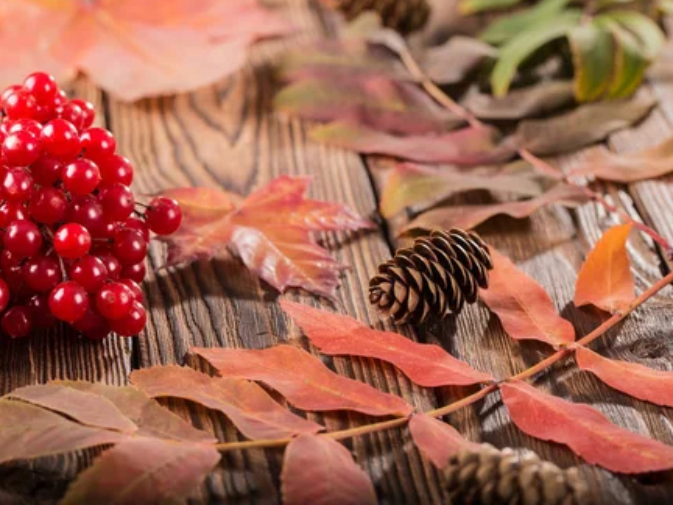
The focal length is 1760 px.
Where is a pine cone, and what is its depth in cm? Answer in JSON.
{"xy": [432, 276], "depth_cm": 50.7}
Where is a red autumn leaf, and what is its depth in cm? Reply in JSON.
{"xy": [119, 30], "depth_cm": 65.0}
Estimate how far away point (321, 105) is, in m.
0.619
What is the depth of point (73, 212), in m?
0.495
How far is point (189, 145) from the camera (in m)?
0.610
